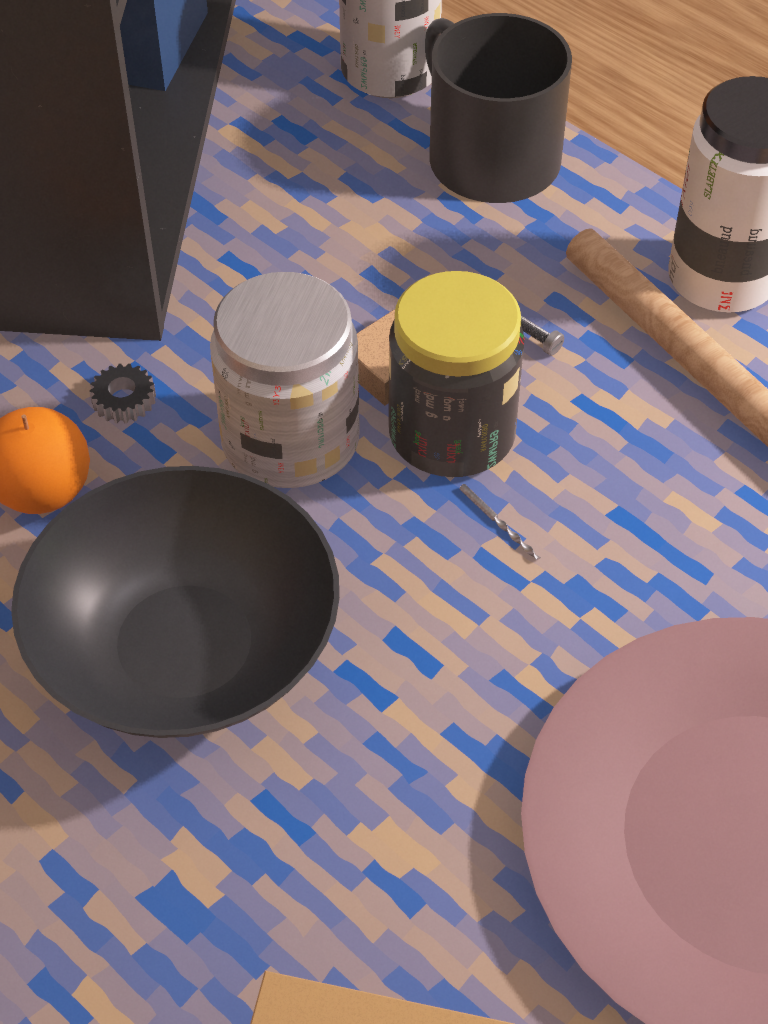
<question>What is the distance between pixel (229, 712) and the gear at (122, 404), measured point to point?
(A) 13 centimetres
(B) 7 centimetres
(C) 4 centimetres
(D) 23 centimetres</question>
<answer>D</answer>
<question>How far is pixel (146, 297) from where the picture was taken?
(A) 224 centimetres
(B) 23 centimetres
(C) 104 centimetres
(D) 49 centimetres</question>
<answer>C</answer>
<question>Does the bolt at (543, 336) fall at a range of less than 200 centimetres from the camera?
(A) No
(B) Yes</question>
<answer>B</answer>
